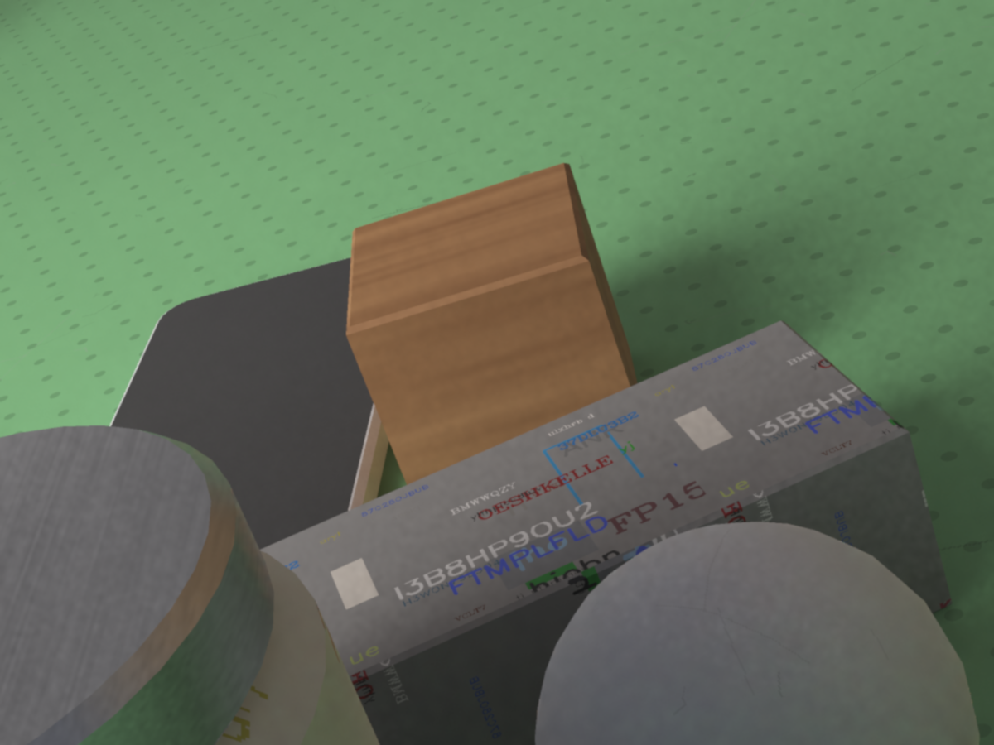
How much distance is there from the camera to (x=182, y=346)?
1.511 ft

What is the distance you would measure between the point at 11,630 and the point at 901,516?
15.1 centimetres

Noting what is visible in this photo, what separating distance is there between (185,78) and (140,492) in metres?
0.49

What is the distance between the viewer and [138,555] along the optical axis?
0.633 ft

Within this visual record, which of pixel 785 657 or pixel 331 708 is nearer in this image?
pixel 331 708

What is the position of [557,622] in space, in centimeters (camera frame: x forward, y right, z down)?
(28.2, 0.9, 3.7)

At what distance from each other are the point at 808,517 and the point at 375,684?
7.0 centimetres

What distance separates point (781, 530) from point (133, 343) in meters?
0.28

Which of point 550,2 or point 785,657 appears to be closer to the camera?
point 785,657

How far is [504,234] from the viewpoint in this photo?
0.36 meters

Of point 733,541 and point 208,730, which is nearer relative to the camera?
point 208,730

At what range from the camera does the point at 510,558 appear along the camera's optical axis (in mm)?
289

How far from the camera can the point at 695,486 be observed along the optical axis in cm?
29.0

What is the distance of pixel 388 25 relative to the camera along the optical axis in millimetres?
658

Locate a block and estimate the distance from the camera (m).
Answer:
(483, 319), 0.349 m

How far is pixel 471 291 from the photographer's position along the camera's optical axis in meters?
0.35

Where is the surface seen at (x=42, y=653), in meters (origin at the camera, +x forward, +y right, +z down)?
(0.182, -0.044, 0.027)

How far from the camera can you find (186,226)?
0.55 m
